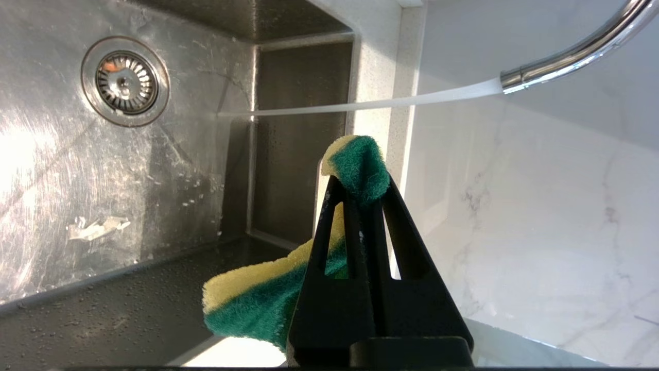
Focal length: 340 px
Input: Need depth of the spot at 27,176 from the camera. Report lengths in mm.
Output: 380
Input: How far from the camera would you say the spot at 642,334 is, in mm?
Output: 539
Input: The spot at 594,346 vs the spot at 431,292: how much deeper into the scene is the first, in mm?
Output: 491
Input: I want to know how far the spot at 343,149 is from the camera. Report lengths in mm.
Output: 126
Input: Give me the range from the camera to the spot at 206,102. Report lengths in mm.
Output: 575
Input: Range to the spot at 257,310, in mm?
Output: 127
